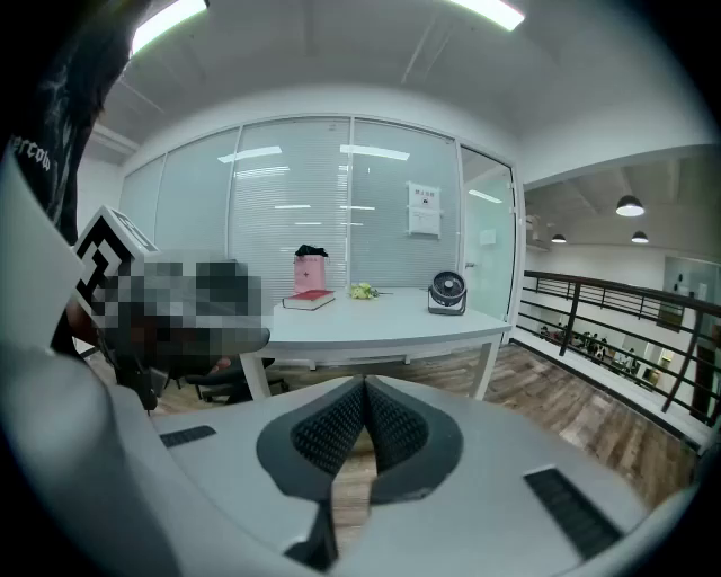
distance camera to pixel <293, 345>: 0.5m.
pixel <284, 287> distance from viewpoint: 1.4m.
measured depth of pixel <456, 256>: 1.6m.
pixel <456, 256> ↔ pixel <423, 149> distance: 1.1m.
pixel <270, 239> camera depth: 1.3m.
distance from camera to pixel <304, 142>: 1.2m.
distance from pixel <361, 147> to pixel <304, 142>: 0.5m.
